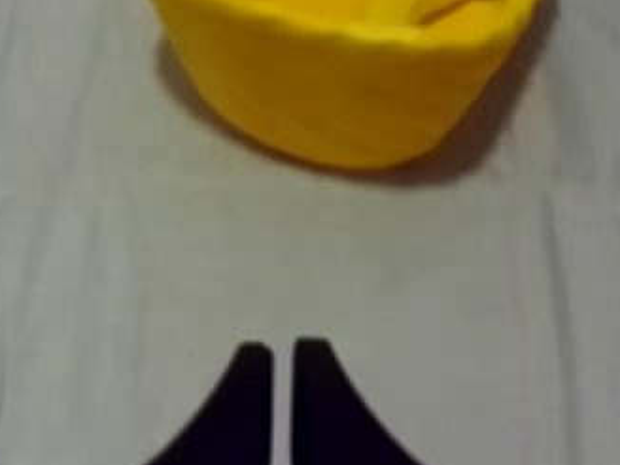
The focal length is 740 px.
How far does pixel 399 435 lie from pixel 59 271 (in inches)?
6.54

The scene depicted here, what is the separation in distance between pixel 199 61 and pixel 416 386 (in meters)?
0.17

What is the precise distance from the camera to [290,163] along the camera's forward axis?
1.157ft

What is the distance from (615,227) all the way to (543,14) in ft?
0.50

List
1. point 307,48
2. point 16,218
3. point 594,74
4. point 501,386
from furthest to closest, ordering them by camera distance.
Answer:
point 594,74 → point 16,218 → point 501,386 → point 307,48

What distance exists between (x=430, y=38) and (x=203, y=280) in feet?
0.47

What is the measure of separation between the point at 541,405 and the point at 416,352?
58 millimetres

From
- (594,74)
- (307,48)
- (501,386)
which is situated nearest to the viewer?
(307,48)

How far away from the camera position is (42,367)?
295mm

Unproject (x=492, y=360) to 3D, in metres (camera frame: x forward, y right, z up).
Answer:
(0.300, 0.077, -0.054)

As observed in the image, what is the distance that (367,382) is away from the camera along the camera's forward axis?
0.29 metres

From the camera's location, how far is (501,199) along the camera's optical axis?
344mm

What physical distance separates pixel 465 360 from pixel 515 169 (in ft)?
0.35

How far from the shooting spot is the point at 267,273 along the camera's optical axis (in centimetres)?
32.1

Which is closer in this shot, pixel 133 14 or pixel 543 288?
pixel 543 288

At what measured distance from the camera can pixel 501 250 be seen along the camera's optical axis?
32.9 centimetres

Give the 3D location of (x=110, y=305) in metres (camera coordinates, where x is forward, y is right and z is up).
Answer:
(0.312, -0.087, -0.032)

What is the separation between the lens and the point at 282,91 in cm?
29.5

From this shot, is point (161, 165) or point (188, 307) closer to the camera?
point (188, 307)

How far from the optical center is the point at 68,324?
0.31 m

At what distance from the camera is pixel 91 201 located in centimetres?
34.0

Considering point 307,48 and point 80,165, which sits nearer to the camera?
point 307,48

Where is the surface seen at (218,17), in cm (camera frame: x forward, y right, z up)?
(27.0, -3.5, 8.2)
